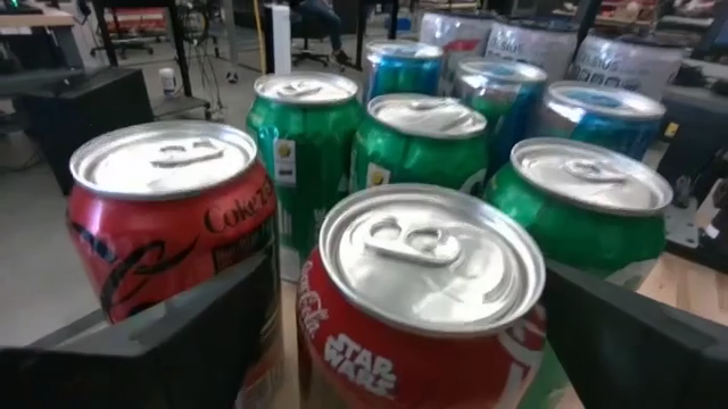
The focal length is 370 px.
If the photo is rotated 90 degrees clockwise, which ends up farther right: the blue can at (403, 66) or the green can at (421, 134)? the blue can
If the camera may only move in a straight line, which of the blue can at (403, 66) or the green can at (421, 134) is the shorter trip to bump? the green can
